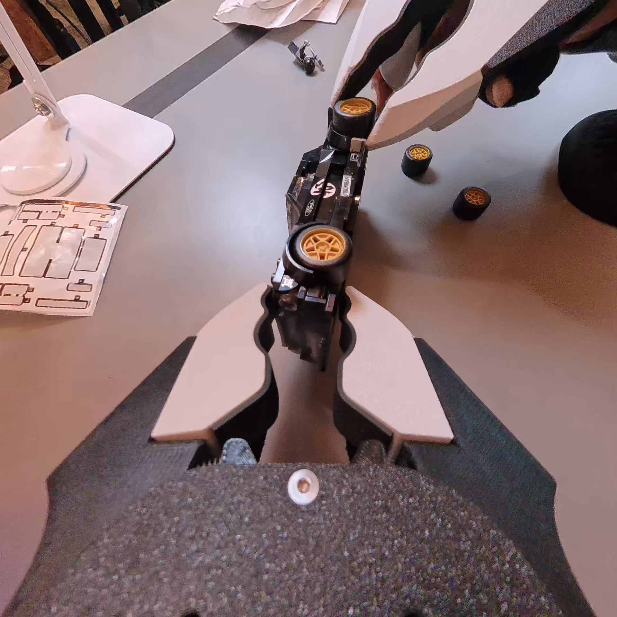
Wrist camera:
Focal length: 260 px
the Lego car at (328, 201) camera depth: 5.2 inches
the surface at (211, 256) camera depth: 8.4 inches
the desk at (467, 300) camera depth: 7.4 inches
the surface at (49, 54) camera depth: 64.7 inches
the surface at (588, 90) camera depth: 10.6 inches
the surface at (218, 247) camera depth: 8.5 inches
